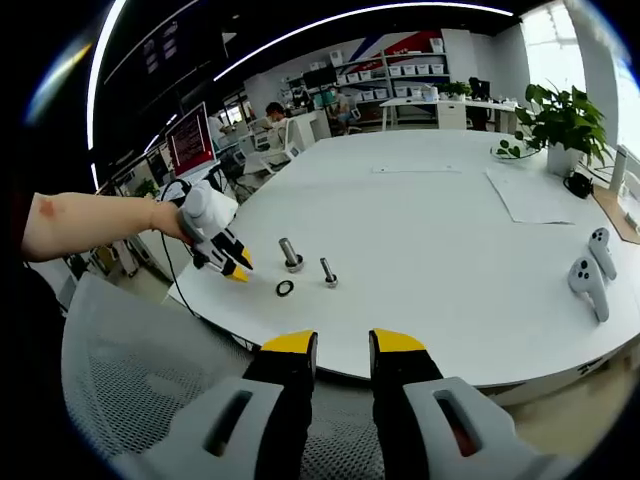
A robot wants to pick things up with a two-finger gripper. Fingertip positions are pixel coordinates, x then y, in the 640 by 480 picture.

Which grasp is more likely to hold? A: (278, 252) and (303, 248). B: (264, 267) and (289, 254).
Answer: A

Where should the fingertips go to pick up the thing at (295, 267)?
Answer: [[276, 255], [304, 250]]

